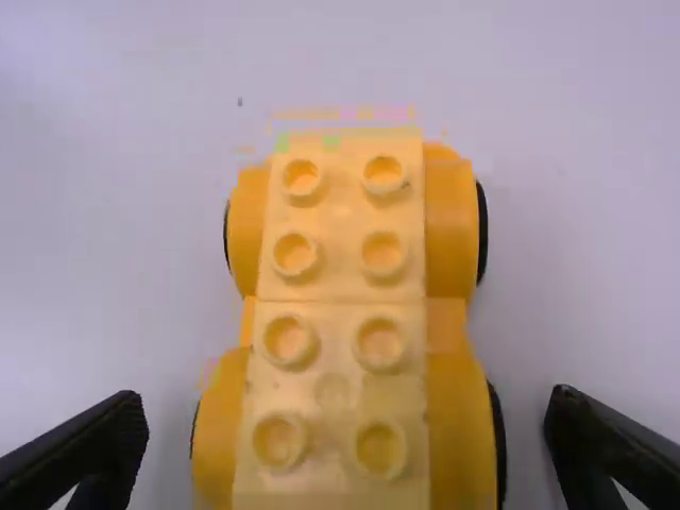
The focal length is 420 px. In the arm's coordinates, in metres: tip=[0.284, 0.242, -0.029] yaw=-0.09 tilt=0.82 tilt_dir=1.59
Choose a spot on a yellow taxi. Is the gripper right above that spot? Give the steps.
Yellow taxi: at (340, 319)
Where the gripper would land: (344, 412)
Error right in the picture ≈ 0.004 m
Error up in the picture ≈ 0.014 m
Picture right, in the arm's axes = (cos(yaw), sin(yaw)) = (cos(-0.09), sin(-0.09)) = (0.996, -0.090)
Picture up, in the arm's axes = (-sin(yaw), cos(yaw)) = (0.090, 0.996)
Move = error right × picture right + error up × picture up = 0.004 × (0.996, -0.090) + 0.014 × (0.090, 0.996) = (0.005, 0.014) m
New position = tip + move = (0.284, 0.242) + (0.005, 0.014) = (0.289, 0.256) m
Length of the move = √(0.005² + 0.014²) = 0.015 m
Lined up (within 0.02 m)? 0.015 < 0.02, so yes
